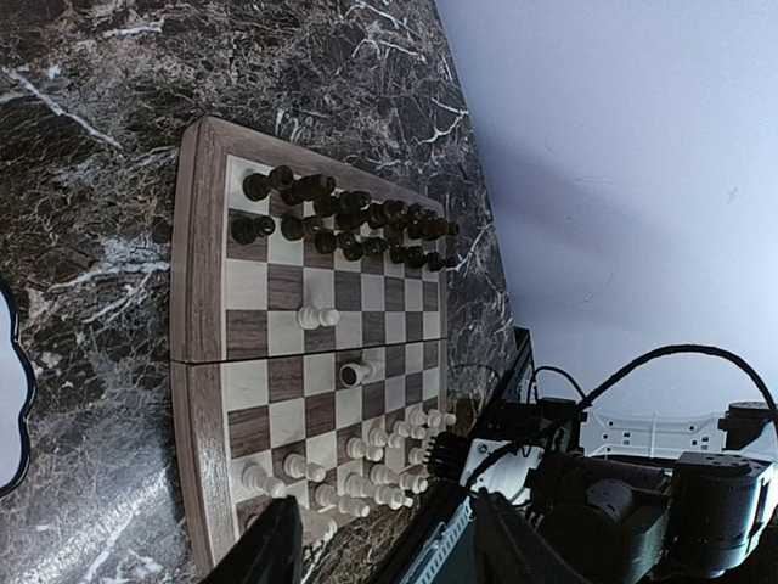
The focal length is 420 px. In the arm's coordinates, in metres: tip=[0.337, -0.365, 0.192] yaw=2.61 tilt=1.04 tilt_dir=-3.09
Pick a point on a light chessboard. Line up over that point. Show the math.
Light chessboard: at (260, 396)
Spot straight below the gripper: (126, 411)
Error right in the image ~ 0.078 m
Error up in the image ~ 0.005 m
Image right, in the arm's axes = (cos(yaw), sin(yaw)) = (cos(2.61), sin(2.61)) = (-0.862, 0.507)
Image up, in the arm's axes = (-sin(yaw), cos(yaw)) = (-0.507, -0.862)
Move = error right * image right + error up * image up = 0.078 * (-0.862, 0.507) + 0.005 * (-0.507, -0.862) = (-0.070, 0.035) m
Target = tip + move = (0.337, -0.365) + (-0.070, 0.035) = (0.267, -0.330) m
Length of the move = sqrt((-0.070)**2 + 0.035**2) = 0.078 m
Lined up before moving (within 0.02 m)? 0.078 >= 0.02, so no
